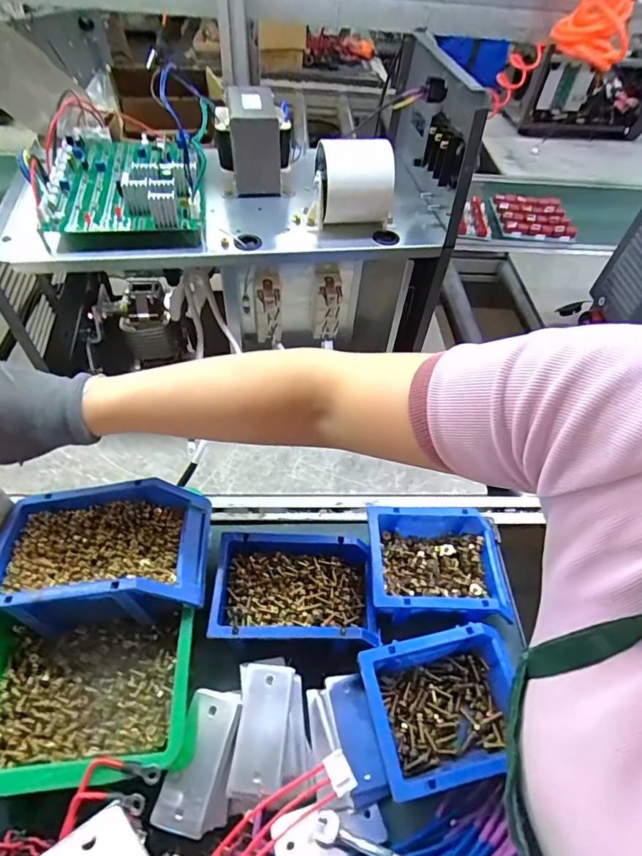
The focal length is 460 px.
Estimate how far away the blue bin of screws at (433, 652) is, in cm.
41.0
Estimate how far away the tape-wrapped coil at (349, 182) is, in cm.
51.1
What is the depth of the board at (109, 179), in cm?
51.2
